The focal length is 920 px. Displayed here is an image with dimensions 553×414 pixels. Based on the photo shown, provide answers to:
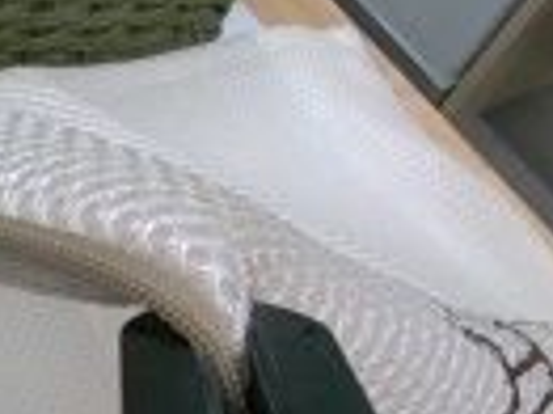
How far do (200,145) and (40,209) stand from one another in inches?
9.72

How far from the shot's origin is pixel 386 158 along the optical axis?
0.401m

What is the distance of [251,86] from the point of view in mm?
386

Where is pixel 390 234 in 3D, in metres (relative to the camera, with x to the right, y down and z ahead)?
(0.045, 0.012, 0.385)

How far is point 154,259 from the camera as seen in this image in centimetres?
11.1

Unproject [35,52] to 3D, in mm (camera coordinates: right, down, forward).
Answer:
(-88, -56, 335)

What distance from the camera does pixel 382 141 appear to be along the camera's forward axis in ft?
1.327

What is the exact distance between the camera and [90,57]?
14.20 inches

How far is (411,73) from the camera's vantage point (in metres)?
1.573

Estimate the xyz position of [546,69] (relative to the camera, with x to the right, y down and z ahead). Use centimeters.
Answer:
(46.5, -23.5, 174.5)

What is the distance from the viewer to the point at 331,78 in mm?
412

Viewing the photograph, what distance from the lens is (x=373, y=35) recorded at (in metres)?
1.590

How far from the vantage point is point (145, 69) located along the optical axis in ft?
1.201
